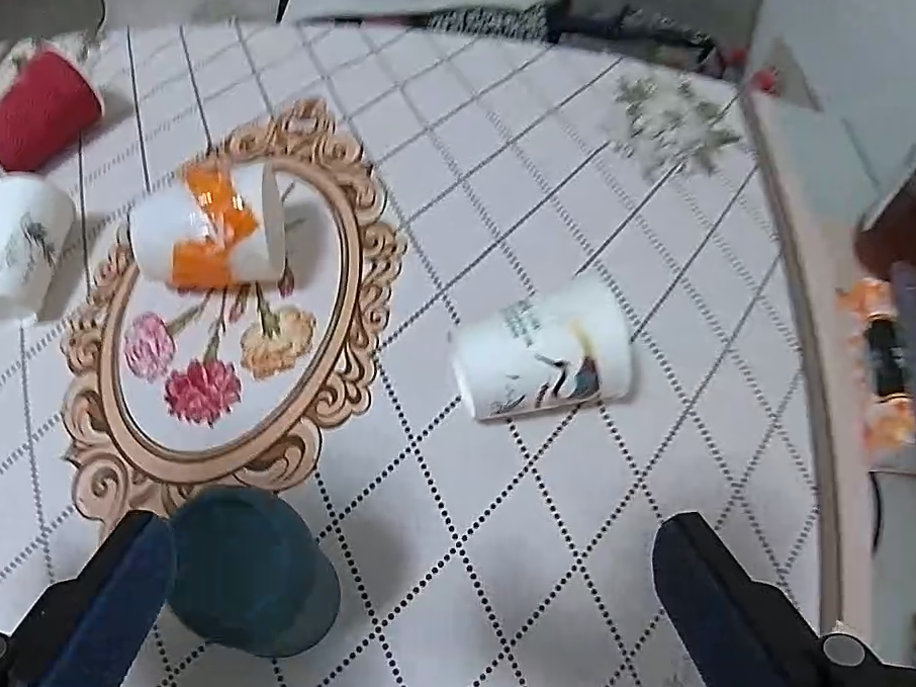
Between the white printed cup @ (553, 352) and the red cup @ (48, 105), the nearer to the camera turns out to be the white printed cup.
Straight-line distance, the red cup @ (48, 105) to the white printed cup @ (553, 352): 39.5 centimetres.
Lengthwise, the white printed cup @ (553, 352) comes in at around 8.7 centimetres.
